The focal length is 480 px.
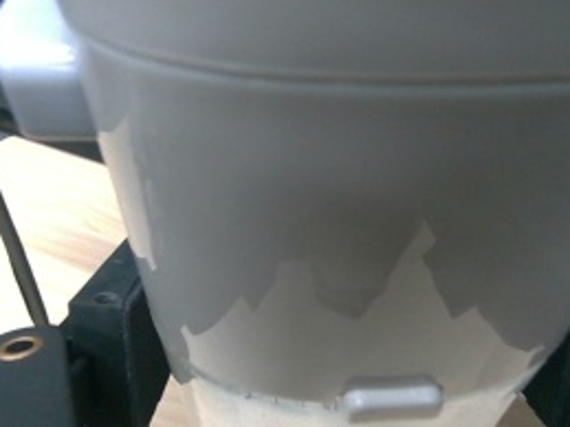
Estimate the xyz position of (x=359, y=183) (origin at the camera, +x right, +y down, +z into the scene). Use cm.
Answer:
(0.7, -0.3, 4.2)

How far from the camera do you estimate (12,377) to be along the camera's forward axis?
61mm

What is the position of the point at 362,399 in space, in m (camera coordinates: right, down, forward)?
(0.009, 0.023, 0.058)

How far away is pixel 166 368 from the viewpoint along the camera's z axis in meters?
0.09

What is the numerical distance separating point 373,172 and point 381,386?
30mm

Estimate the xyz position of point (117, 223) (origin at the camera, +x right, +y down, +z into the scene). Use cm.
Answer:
(-16.9, 1.0, 48.5)

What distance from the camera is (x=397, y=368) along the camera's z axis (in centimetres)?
5.7

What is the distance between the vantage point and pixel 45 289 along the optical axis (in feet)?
1.35

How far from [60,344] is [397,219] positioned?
0.05 meters

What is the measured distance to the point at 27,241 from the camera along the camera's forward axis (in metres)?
0.45

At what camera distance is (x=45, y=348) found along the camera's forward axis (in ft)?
0.22

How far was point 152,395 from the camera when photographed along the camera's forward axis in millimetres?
80

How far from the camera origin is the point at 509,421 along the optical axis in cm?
34.3

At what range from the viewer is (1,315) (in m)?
0.38

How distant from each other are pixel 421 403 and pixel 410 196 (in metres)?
0.03
